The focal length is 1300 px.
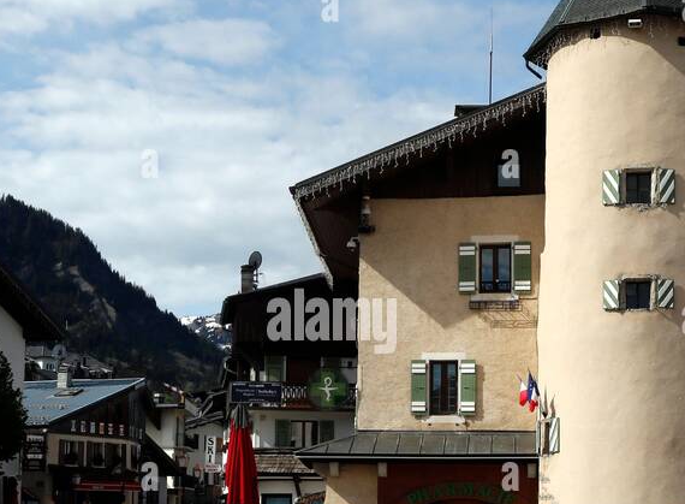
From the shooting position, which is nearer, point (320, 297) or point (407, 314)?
point (407, 314)

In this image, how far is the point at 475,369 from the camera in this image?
31696mm

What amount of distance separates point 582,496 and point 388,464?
4.71 m

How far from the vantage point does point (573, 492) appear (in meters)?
27.8

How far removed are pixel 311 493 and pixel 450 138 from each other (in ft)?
90.0

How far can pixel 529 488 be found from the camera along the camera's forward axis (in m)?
30.0

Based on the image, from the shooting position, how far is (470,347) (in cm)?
3190

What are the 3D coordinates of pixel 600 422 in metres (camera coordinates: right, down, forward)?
(5.49, 3.63, 27.62)

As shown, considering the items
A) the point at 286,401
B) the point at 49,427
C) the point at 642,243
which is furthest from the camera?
the point at 49,427

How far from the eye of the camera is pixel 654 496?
27033mm

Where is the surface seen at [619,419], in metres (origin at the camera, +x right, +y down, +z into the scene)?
(5.86, 3.53, 27.45)

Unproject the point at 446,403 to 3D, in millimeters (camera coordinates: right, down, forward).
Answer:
(2553, 3714, 31844)

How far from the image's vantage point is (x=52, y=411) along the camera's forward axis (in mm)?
68877

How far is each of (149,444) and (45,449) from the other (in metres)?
12.3

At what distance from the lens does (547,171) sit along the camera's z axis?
30452 millimetres

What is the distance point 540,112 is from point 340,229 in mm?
6849

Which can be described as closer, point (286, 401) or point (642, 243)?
point (642, 243)

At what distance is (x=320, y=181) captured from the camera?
32848 mm

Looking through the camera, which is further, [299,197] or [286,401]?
[286,401]

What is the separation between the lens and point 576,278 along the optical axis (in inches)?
1137

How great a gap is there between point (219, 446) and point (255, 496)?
33943 mm

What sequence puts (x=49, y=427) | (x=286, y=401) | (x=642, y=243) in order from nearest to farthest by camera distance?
(x=642, y=243) → (x=286, y=401) → (x=49, y=427)

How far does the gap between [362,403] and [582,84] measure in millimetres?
9119
